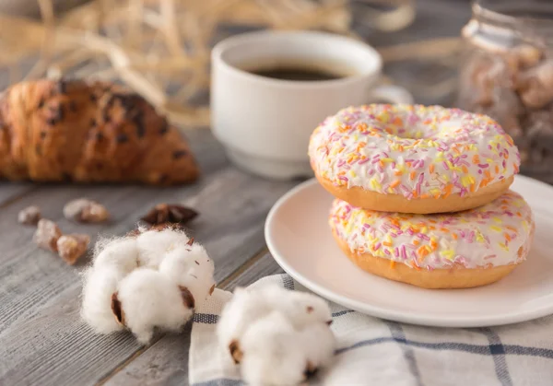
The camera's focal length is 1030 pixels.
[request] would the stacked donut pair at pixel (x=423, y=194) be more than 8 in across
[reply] No
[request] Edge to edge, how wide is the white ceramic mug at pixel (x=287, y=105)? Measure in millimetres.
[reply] Approx. 76 mm
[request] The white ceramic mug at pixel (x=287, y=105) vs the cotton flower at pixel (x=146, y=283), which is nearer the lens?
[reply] The cotton flower
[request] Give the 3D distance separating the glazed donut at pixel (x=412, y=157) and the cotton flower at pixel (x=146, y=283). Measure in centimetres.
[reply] Approx. 11.1 cm
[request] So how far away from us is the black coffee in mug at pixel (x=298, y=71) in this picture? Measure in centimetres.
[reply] Approx. 55.6 cm
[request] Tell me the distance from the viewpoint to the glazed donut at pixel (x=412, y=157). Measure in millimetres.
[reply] Approx. 391 mm
